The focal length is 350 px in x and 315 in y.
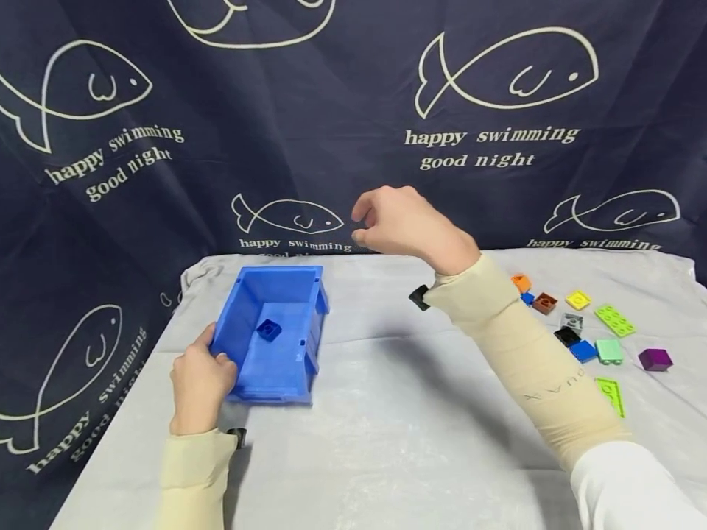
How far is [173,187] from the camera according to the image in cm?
69.9

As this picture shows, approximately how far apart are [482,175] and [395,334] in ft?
1.133

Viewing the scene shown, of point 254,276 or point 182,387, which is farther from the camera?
point 254,276

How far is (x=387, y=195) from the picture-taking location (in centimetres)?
36.6

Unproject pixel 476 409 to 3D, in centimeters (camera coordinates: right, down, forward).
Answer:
(19.0, 24.7, 52.4)

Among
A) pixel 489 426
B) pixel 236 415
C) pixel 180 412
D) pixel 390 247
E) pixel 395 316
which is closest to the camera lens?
pixel 390 247

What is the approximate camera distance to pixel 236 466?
516 mm

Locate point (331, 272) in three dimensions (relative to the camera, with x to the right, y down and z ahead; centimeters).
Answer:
(-4.5, 1.7, 74.3)

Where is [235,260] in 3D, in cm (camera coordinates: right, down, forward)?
(-27.6, -1.2, 83.7)

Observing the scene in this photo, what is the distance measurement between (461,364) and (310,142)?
47.0 cm

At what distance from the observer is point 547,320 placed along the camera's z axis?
2.030 ft

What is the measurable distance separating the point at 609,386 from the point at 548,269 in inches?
10.12

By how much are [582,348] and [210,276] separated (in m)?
0.751

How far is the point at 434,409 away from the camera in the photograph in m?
0.536

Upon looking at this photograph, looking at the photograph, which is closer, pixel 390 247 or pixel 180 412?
pixel 390 247

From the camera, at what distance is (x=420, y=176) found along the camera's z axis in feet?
1.912

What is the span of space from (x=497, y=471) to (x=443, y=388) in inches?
5.48

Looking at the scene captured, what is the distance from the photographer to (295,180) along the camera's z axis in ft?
2.019

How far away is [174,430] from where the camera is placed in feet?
1.409

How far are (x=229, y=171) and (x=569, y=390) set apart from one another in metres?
0.639

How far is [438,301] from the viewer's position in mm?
348

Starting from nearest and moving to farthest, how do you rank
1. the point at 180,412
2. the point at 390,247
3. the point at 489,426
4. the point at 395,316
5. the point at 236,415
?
the point at 390,247
the point at 180,412
the point at 489,426
the point at 236,415
the point at 395,316

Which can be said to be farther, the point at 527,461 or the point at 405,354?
the point at 405,354
